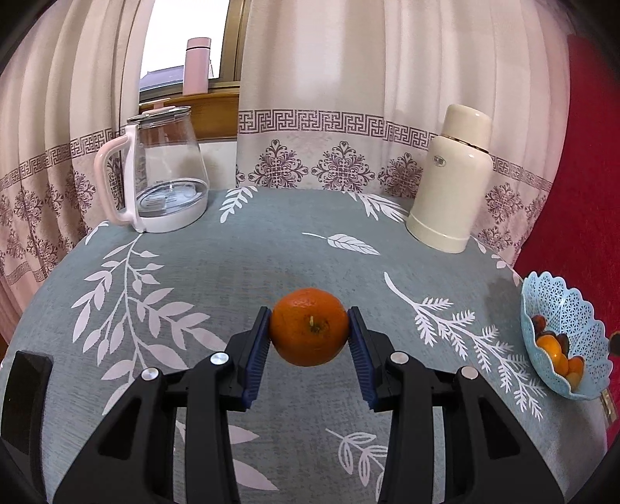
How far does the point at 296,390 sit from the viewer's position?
16.1 cm

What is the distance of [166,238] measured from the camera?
0.311 m

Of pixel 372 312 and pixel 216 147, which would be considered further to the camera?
pixel 216 147

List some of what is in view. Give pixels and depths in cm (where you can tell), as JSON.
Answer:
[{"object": "light blue lattice fruit basket", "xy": [558, 310]}, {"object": "pink handle", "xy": [100, 175]}, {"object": "cream thermos", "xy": [453, 178], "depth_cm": 30.5}, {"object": "grey leaf-patterned table", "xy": [233, 264], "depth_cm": 27.5}]

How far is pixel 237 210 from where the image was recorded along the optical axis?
39.2 cm

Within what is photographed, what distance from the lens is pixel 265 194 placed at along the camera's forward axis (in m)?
0.458

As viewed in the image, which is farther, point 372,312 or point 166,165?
point 166,165

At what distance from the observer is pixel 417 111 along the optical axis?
471 mm

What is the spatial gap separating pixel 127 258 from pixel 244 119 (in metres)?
0.334

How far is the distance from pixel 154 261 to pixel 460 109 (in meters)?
0.493

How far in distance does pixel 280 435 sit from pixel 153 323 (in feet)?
0.507

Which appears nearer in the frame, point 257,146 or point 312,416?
point 312,416

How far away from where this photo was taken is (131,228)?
1.078 ft

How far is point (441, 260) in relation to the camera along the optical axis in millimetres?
330

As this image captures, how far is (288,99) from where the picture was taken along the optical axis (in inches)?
17.02

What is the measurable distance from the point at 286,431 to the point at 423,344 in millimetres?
150

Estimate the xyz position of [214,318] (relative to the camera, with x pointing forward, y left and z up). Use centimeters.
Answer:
(20.8, 8.8, -6.1)

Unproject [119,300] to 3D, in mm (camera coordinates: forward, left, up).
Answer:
(200, 207, -51)
